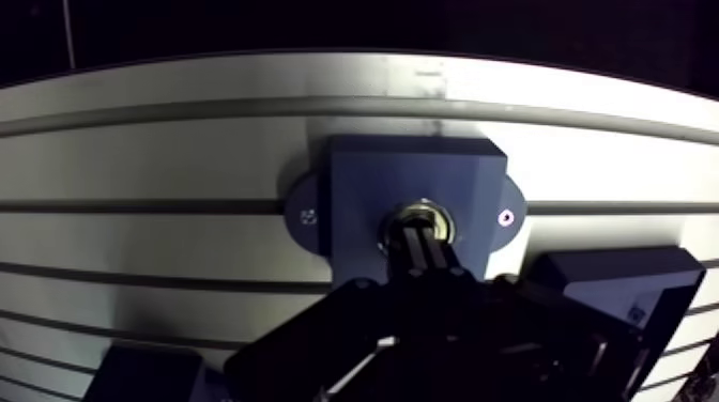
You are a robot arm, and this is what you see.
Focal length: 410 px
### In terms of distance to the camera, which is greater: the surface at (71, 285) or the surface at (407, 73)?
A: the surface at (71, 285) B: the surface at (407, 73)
A

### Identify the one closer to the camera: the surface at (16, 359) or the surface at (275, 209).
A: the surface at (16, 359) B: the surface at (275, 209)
B

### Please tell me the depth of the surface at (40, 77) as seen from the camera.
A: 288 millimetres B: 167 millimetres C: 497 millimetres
B

